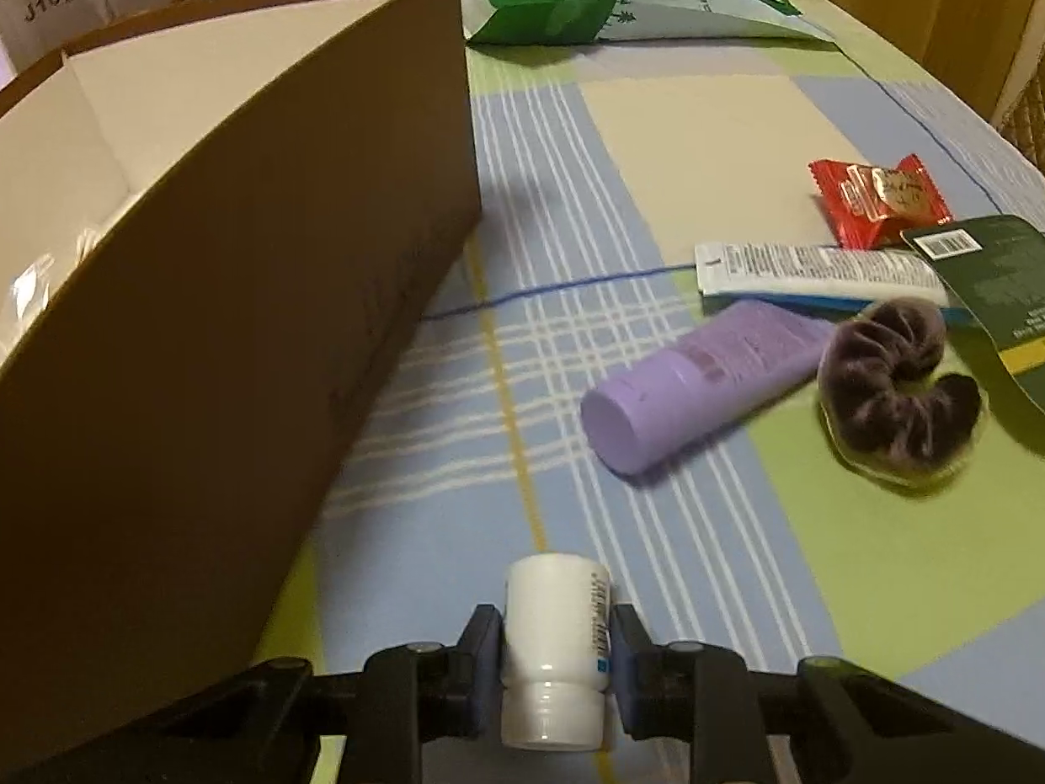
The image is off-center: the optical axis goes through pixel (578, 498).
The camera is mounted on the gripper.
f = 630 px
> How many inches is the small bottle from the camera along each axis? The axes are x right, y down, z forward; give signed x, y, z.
(0.0, 1.6, 5.4)
